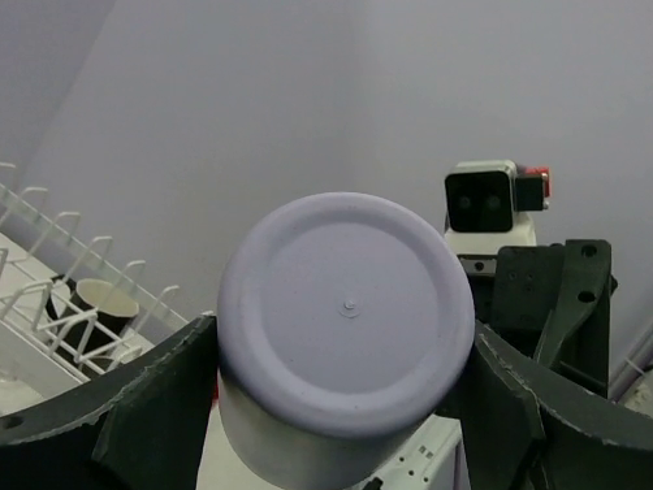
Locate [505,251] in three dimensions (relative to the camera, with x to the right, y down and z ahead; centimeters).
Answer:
(10.5, 0.4, 29.1)

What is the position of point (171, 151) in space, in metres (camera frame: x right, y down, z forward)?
(-0.270, -0.163, 0.911)

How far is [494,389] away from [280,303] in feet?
0.164

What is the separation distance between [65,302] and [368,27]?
60.9 cm

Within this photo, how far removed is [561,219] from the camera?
0.776 metres

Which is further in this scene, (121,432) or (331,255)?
(331,255)

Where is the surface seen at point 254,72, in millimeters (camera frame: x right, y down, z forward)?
(-120, -291, 875)

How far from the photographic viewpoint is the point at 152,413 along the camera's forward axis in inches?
3.91

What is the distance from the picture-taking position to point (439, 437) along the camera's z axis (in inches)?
22.68

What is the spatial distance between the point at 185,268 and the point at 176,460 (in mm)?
831

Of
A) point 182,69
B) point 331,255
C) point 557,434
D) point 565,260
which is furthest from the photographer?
point 182,69

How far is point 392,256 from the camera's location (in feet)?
0.392

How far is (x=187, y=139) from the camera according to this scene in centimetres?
90.4

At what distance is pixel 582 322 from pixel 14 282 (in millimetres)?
839

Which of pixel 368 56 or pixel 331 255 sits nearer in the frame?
pixel 331 255

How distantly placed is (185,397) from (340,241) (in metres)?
0.051

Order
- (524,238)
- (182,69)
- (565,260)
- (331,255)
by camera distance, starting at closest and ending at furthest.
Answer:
(331,255) → (565,260) → (524,238) → (182,69)

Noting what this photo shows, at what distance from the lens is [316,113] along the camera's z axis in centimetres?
85.8

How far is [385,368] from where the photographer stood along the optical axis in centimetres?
10.8

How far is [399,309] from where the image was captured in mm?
114

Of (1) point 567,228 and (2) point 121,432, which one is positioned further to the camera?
(1) point 567,228

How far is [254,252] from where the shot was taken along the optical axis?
11.7 centimetres

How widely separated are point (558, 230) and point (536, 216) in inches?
1.64
